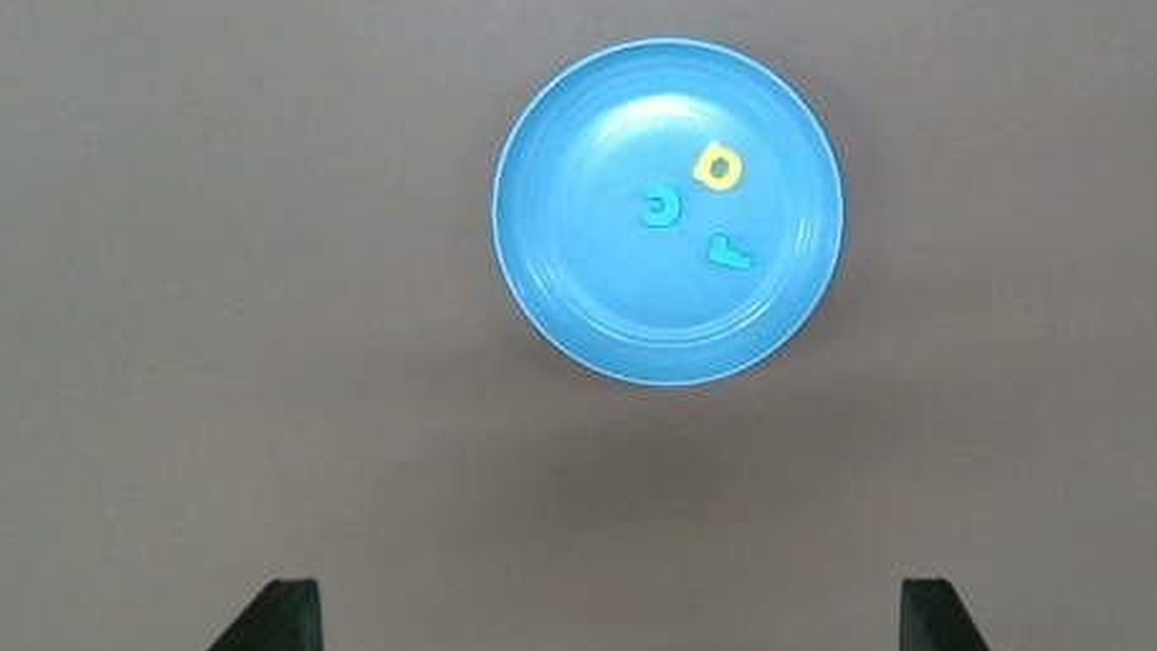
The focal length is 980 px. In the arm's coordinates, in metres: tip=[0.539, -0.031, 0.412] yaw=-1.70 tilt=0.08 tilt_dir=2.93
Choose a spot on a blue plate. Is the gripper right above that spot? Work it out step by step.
Blue plate: at (664, 186)
Where the gripper would land: (662, 220)
Offset right in the picture ~ 0.001 m
Offset up in the picture ~ 0.020 m
Picture right, in the arm's axes = (cos(yaw), sin(yaw)) = (cos(-1.70), sin(-1.70)) = (-0.129, -0.992)
Picture up, in the arm's axes = (-sin(yaw), cos(yaw)) = (0.992, -0.129)
Move = offset right * picture right + offset up * picture up = 0.001 * (-0.129, -0.992) + 0.020 * (0.992, -0.129) = (0.020, -0.004) m
Goal = tip + move = (0.539, -0.031) + (0.020, -0.004) = (0.559, -0.035) m
Distance to move = sqrt(0.020**2 + (-0.004)**2) = 0.02040 m
Lined up (within 0.02 m)? 0.02040 >= 0.02, so no
